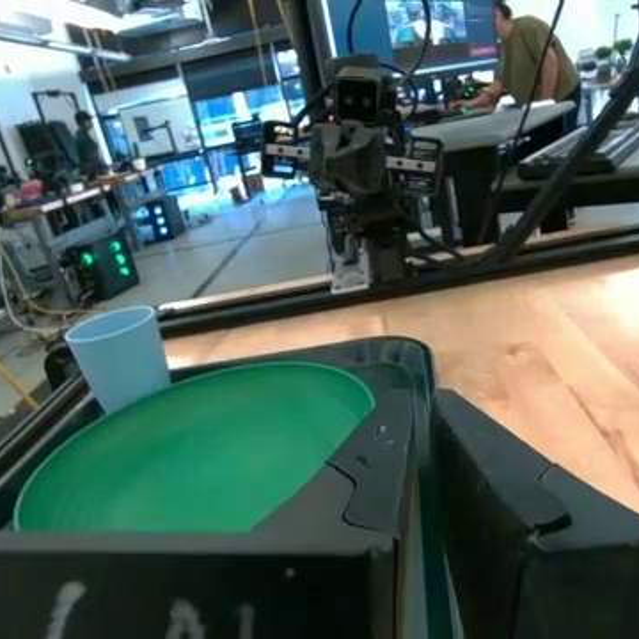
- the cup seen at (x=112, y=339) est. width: 73 mm
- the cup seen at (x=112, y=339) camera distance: 489 mm
